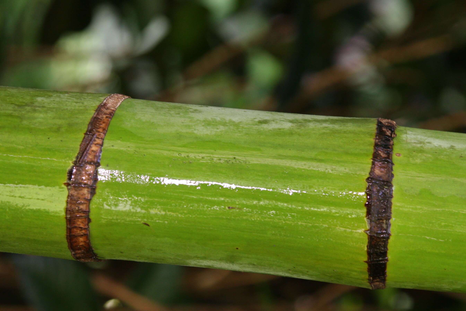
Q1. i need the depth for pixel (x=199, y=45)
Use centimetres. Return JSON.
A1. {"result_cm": 37.9}

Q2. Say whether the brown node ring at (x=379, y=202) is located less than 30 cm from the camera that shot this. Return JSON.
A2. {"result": true}

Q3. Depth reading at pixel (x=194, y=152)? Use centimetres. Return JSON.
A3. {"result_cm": 15.0}

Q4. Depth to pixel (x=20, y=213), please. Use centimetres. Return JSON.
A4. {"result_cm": 14.9}

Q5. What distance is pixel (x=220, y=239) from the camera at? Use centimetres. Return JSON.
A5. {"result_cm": 15.0}

